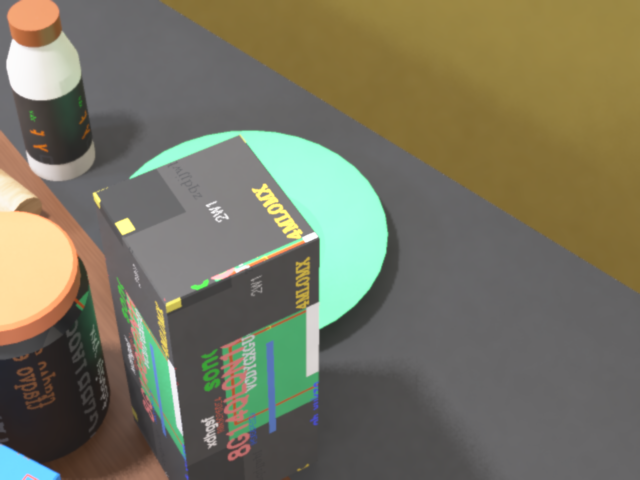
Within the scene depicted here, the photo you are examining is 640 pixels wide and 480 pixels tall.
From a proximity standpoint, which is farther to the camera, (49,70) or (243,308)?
(49,70)

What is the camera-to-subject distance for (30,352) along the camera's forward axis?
645 millimetres

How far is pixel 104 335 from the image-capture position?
78.1cm

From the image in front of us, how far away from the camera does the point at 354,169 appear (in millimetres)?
845

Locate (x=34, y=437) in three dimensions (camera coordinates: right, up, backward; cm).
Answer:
(-15.0, -10.4, -69.8)

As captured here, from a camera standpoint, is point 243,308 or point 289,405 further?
point 289,405

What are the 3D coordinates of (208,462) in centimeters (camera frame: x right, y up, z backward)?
(-5.6, -11.2, -66.5)

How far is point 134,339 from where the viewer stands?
0.65 metres

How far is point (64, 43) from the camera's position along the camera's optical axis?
797 mm

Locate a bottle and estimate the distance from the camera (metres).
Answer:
[48,92], 0.802 metres

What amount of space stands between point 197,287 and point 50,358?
12.9cm

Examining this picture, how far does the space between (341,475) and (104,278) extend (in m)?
0.20

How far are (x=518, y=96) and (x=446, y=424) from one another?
399 mm

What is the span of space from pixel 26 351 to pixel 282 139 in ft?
0.90

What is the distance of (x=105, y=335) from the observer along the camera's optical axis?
78.1 cm

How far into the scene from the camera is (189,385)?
23.95 inches

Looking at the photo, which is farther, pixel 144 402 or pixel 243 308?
pixel 144 402

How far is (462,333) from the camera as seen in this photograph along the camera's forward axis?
0.78 meters
